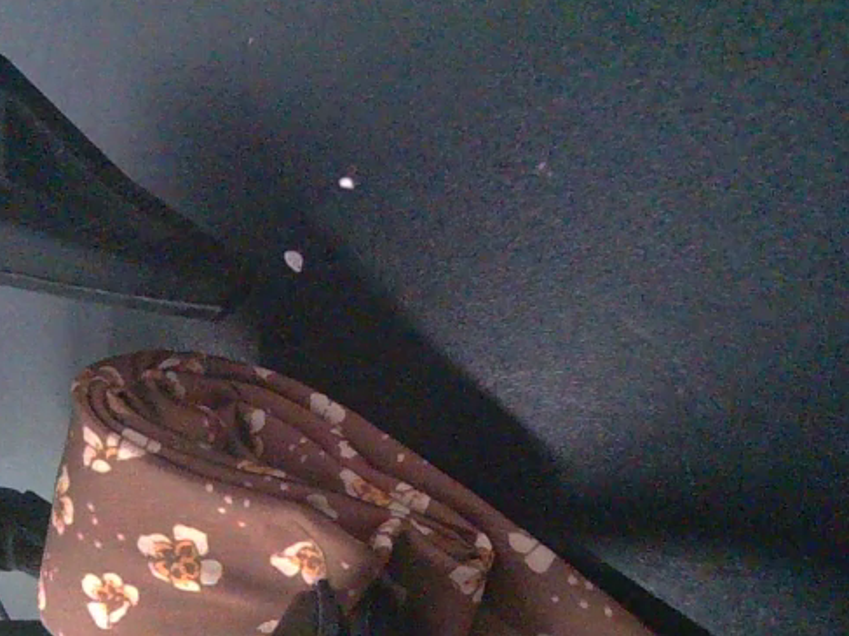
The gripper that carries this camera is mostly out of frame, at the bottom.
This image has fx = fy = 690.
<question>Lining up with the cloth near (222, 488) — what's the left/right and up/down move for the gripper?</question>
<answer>left 1.7cm, up 2.0cm</answer>
